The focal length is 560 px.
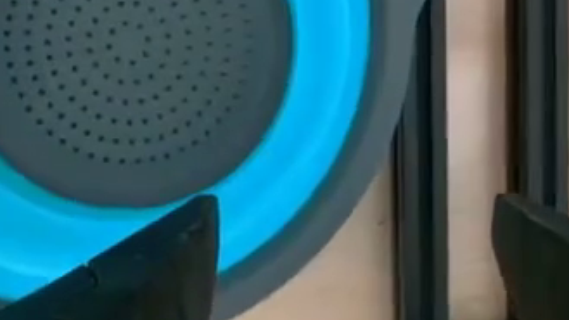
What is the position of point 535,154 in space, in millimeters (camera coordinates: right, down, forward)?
(111, -2, 245)

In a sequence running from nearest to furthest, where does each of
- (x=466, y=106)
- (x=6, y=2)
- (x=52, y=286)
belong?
(x=52, y=286), (x=6, y=2), (x=466, y=106)

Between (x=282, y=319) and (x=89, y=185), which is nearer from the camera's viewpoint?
(x=89, y=185)

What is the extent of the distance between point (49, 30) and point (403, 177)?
6.33 inches

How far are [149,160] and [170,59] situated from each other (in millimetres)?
43

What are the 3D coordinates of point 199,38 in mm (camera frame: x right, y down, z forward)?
(-36, -51, 234)

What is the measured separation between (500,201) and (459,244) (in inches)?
6.35

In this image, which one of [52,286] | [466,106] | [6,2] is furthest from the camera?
[466,106]

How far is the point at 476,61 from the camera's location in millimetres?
245

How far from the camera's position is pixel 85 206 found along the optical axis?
23.8cm

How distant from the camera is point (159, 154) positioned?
23.9 centimetres

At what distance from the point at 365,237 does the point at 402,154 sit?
0.144 feet

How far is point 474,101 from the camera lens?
247 mm

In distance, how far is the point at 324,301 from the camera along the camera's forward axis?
0.861 feet

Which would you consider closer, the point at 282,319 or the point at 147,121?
the point at 147,121

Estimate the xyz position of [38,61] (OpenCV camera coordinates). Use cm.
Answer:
(-10.0, -4.0, 22.9)

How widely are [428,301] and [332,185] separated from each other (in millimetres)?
97

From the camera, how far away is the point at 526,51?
0.780ft

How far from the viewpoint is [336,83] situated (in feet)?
0.628

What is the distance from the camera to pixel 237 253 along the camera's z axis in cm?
19.5

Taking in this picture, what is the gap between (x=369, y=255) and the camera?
0.261 meters

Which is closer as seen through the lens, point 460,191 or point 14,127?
point 14,127

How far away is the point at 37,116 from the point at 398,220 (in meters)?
0.161
